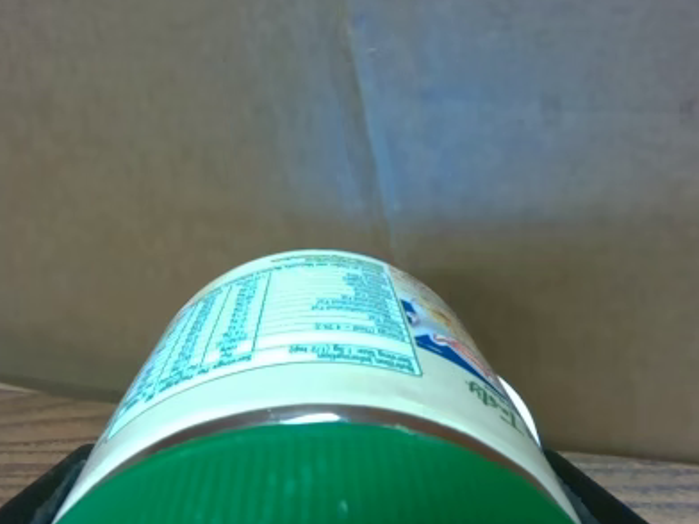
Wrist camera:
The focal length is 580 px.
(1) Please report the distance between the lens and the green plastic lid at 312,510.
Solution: It's 0.055 m away.
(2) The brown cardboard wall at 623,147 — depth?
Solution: I'd estimate 0.136 m.
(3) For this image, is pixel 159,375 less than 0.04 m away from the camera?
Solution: no
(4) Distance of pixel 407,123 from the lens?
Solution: It's about 0.147 m away.
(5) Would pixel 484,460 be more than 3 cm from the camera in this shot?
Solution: yes
